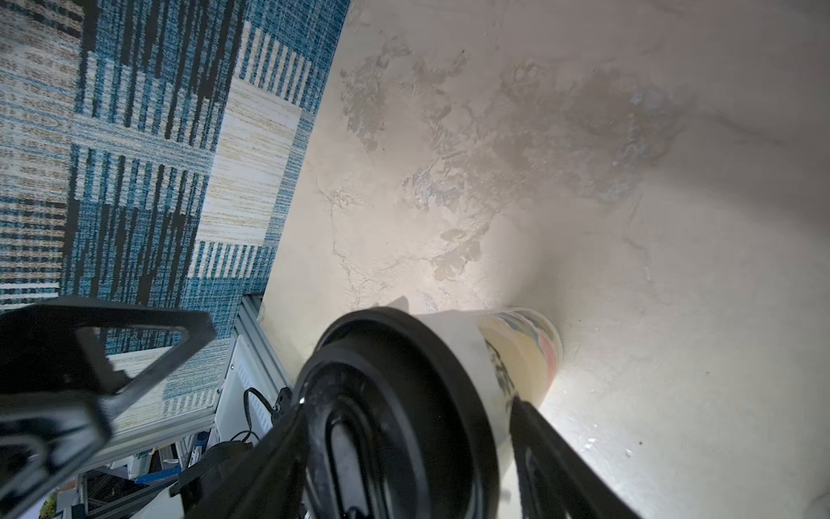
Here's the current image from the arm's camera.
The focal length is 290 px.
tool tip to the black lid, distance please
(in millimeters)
11
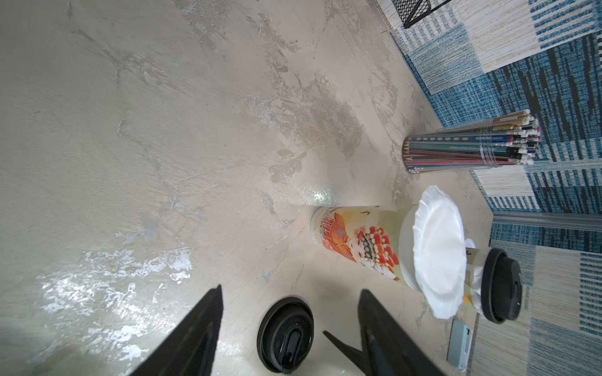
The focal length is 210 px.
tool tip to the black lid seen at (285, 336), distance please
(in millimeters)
226
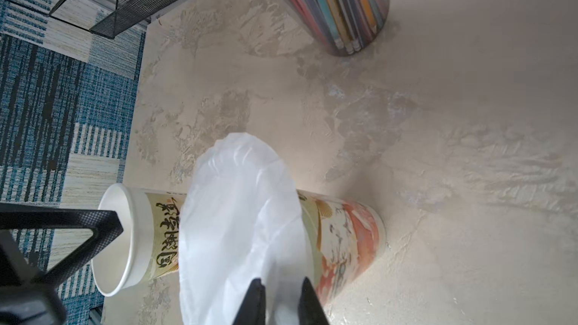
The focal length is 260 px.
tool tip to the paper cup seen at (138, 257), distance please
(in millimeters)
162
